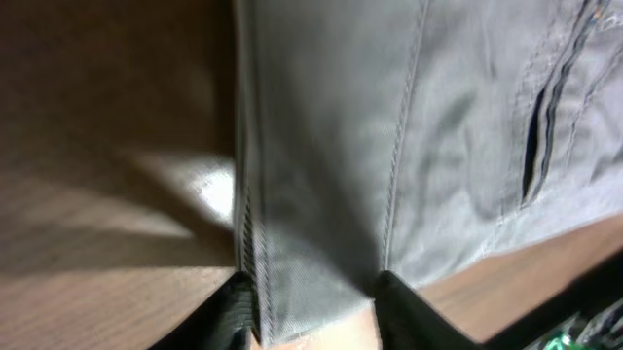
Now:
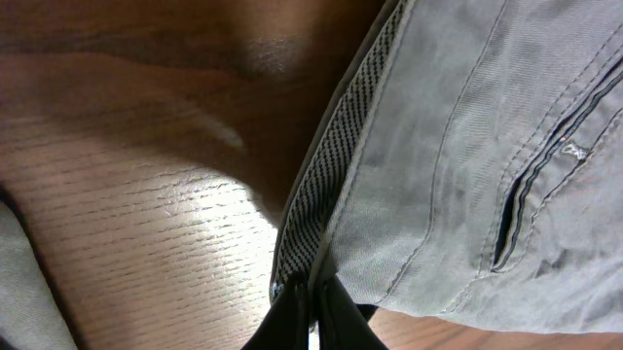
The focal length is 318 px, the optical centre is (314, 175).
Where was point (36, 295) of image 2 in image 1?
out of view
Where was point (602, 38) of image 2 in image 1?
out of view
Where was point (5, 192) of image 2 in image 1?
out of view
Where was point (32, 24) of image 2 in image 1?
out of view
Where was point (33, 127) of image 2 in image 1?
out of view
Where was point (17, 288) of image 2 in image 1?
out of view
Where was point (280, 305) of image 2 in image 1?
on the gripper
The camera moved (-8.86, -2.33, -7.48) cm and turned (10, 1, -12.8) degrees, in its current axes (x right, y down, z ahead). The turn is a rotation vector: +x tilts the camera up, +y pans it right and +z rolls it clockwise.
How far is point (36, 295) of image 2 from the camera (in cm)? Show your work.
In image 1: out of view, so can't triangulate
Depth ≈ 9.2 cm
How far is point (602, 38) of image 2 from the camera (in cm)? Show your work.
In image 1: out of view, so can't triangulate
Depth ≈ 12.5 cm
